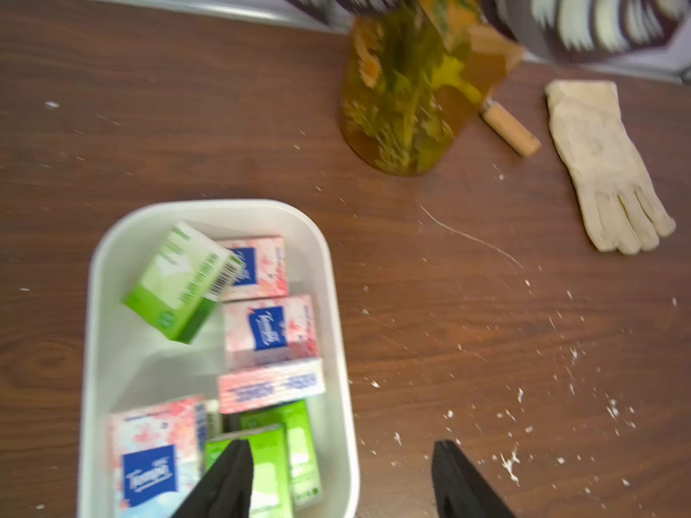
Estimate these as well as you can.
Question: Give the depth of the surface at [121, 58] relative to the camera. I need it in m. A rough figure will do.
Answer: 0.33 m.

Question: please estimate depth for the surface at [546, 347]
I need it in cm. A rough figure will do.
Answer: 32 cm.

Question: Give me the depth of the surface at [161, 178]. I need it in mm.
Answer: 297 mm.

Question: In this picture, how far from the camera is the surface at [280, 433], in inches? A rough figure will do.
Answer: 7 in.

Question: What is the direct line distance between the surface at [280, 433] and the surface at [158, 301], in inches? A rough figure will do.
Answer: 5 in.

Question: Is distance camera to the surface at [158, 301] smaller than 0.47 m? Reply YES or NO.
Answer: YES.

